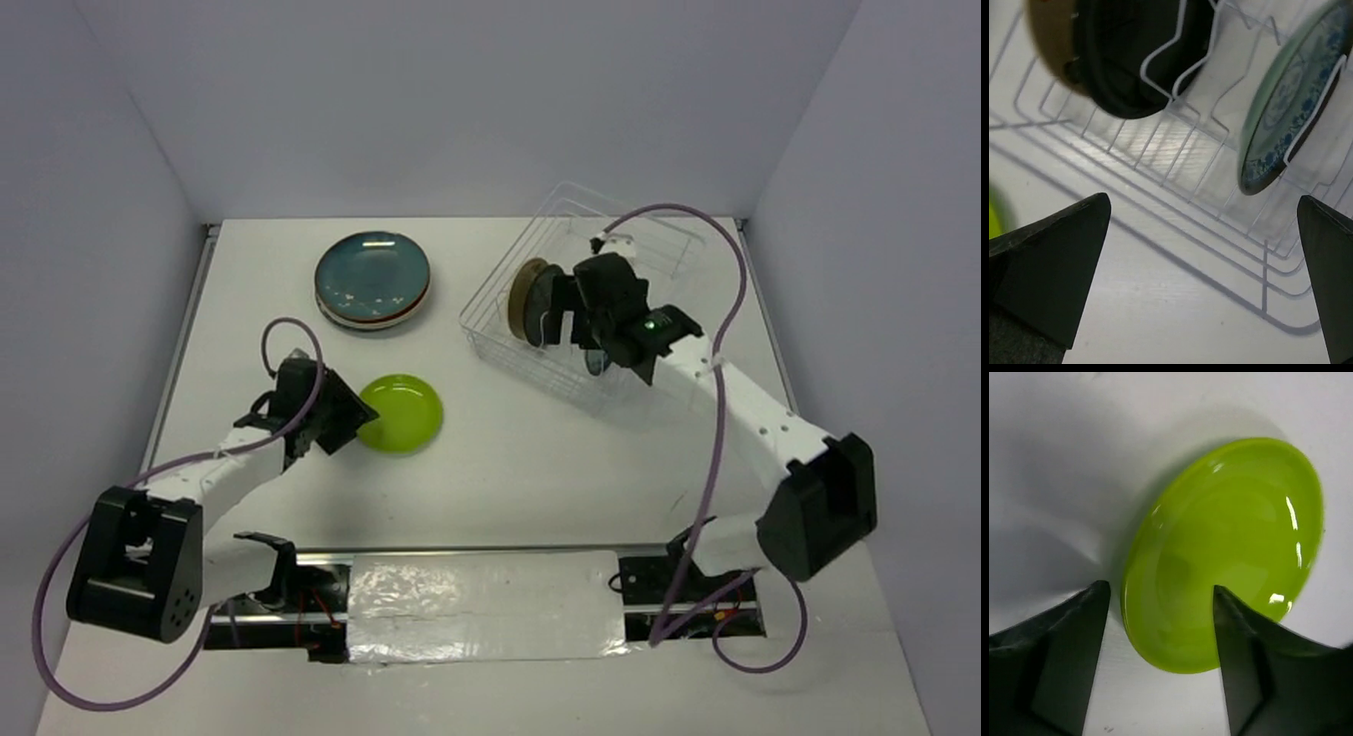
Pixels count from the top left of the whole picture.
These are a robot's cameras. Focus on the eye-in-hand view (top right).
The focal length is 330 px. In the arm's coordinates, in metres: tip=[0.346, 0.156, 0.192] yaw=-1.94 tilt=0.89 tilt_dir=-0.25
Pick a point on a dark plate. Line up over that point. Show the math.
Dark plate: pixel (1119, 37)
Going straight down, the gripper lands at: (1233, 182)
Offset right in the picture: about -0.071 m
Offset up in the picture: about 0.106 m
Picture right, in the arm's axes = (cos(yaw), sin(yaw)) = (cos(-1.94), sin(-1.94)) = (-0.361, -0.933)
Picture up, in the arm's axes = (-sin(yaw), cos(yaw)) = (0.933, -0.361)
Move = offset right * picture right + offset up * picture up = -0.071 * (-0.361, -0.933) + 0.106 * (0.933, -0.361) = (0.125, 0.028) m
Goal = tip + move = (0.346, 0.156) + (0.125, 0.028) = (0.471, 0.184) m
Distance to move = sqrt(0.125^2 + 0.028^2) = 0.128 m
Lined up to begin with (within 0.02 m)? 0.128 >= 0.02, so no
